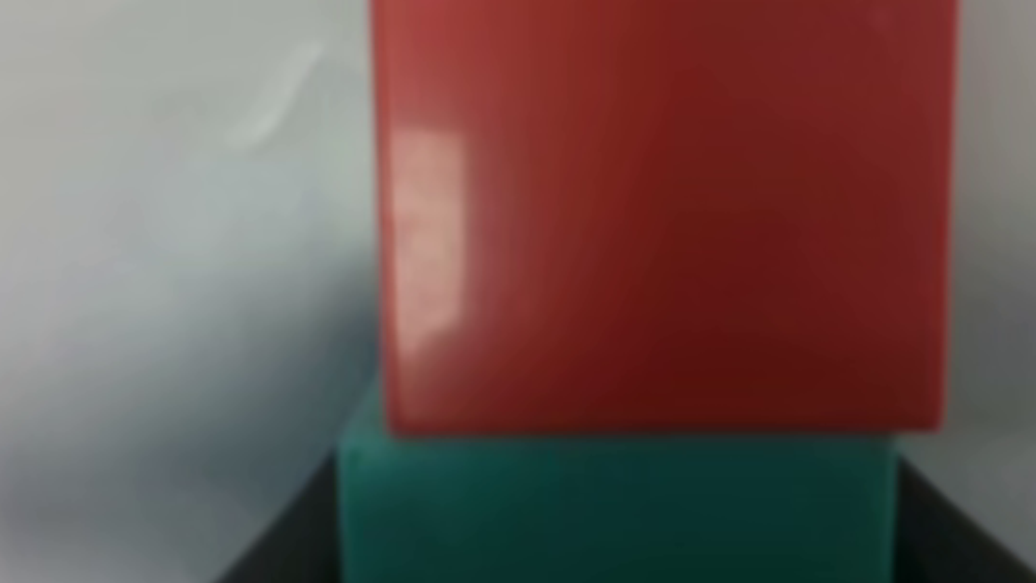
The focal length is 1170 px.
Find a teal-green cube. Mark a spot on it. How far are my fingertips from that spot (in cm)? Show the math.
Where the fingertips would meet: at (576, 482), depth: about 12.0 cm
Teal-green cube: at (616, 545), depth: about 9.6 cm
Ahead = object depth - fingertip depth = 9.6 - 12.0 = -2.4 cm
Right of the fingertips: about 0.3 cm
Down from the fingertips: about -0.1 cm
Distance = sqrt(ahead^2 + right^2 + down^2) = sqrt((-2.4)^2 + 0.3^2 + (-0.1)^2) = 2.4 cm
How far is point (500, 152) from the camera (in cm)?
8.7
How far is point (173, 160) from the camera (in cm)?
12.1
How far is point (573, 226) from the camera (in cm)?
8.8
